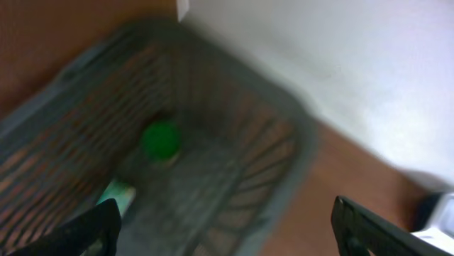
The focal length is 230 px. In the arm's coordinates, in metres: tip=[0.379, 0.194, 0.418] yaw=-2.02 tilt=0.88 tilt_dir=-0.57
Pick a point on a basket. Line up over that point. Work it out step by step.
Basket: pixel (210, 203)
Spot straight below the gripper: (198, 226)
Error right in the image ≈ 0.022 m
Error up in the image ≈ 0.045 m
Image right, in the arm's axes = (cos(yaw), sin(yaw)) = (cos(-2.02), sin(-2.02)) = (-0.434, -0.901)
Image up, in the arm's axes = (-sin(yaw), cos(yaw)) = (0.901, -0.434)
Move = error right × image right + error up × image up = 0.022 × (-0.434, -0.901) + 0.045 × (0.901, -0.434) = (0.031, -0.039) m
Goal = tip + move = (0.379, 0.194) + (0.031, -0.039) = (0.410, 0.155) m
Distance to move = √(0.031² + (-0.039)²) = 0.050 m
Lined up already (within 0.02 m)? 0.050 ≥ 0.02, so no
